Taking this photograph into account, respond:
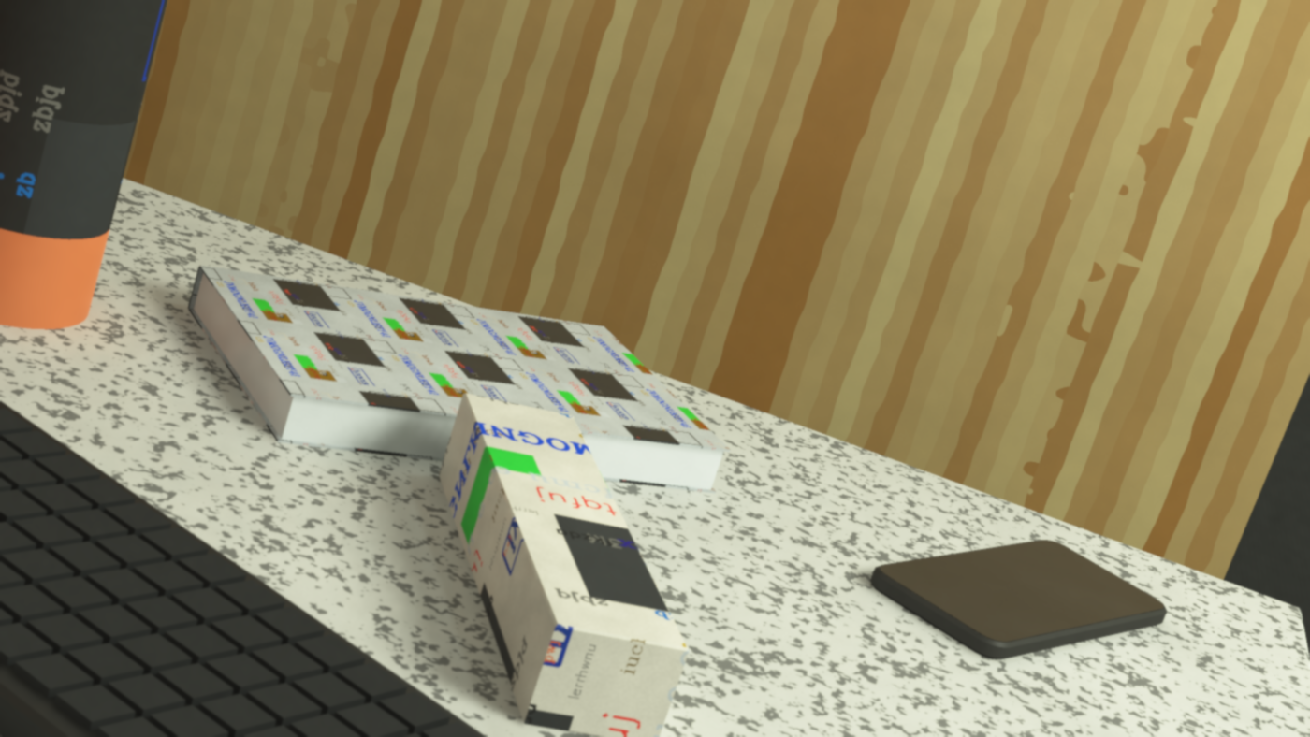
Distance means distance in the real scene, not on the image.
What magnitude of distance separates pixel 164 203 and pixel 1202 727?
0.567m

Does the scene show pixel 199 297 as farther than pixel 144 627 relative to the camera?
Yes

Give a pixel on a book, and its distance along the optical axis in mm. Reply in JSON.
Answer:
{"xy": [425, 368], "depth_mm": 1025}

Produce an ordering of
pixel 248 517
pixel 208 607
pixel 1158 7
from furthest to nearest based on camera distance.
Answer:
pixel 1158 7, pixel 248 517, pixel 208 607

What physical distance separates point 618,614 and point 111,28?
1.085 ft

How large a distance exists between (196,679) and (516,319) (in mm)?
437

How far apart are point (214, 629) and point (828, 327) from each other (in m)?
0.807

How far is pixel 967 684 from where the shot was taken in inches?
36.98

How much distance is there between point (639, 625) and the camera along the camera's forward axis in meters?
0.799

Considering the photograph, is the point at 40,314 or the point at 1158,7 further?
the point at 1158,7

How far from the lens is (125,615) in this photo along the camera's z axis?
738 millimetres

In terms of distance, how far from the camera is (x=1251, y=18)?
141.6 centimetres

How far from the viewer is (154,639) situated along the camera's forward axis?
729 mm

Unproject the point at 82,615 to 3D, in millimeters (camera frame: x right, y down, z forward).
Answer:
(-173, 75, 729)

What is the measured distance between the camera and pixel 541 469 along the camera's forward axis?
2.976 feet

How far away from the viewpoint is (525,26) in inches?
59.17

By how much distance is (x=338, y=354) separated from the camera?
3.305 feet

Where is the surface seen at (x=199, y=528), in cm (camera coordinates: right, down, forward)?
(-16.1, 5.7, 85.5)
